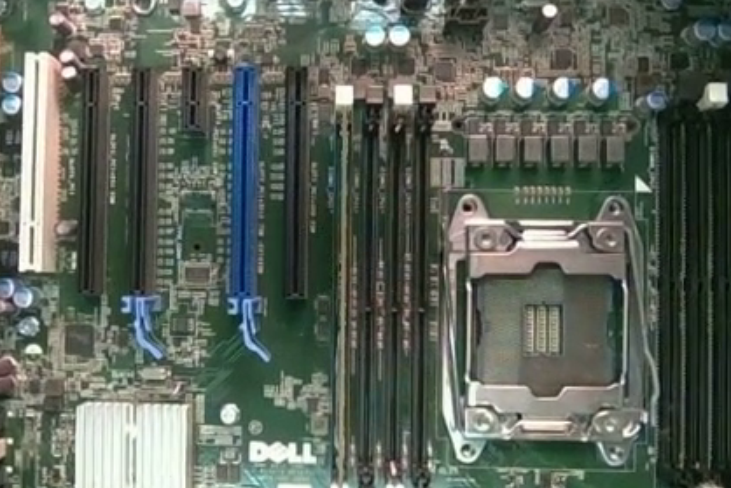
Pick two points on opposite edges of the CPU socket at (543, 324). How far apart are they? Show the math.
Real size ≈ 8.4 cm
Edges: (542, 439), (544, 220)
Apparent size = √((544 − 542)² + (439 − 220)²) = 219 px
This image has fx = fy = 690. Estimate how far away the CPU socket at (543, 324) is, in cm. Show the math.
Depth = focal length × real size / apparent size = 690 × 8.4 / 219 = 26.5 cm
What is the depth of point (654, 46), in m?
0.270
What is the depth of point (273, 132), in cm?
27.8
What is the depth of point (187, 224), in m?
0.279
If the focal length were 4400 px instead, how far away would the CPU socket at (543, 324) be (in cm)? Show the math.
Depth = focal length × real size / apparent size = 4400 × 8.4 / 219 = 168.8 cm
